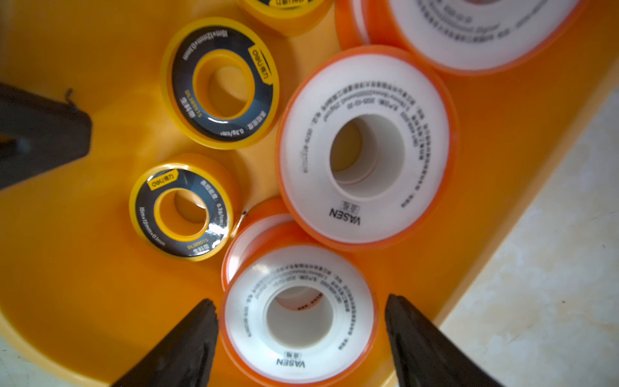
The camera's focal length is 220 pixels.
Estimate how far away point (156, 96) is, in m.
0.118
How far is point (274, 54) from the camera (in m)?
0.119
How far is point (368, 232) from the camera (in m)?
0.092
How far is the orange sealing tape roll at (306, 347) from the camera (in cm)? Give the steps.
True size ≈ 7.1 cm
Opposite edges: (235, 275), (362, 361)
Size in the image = √((362 − 235)² + (361 − 275)²) = 153 px
Distance = focal length × true size ÷ size in the image = 220 × 7.1 ÷ 153 = 10.2 cm
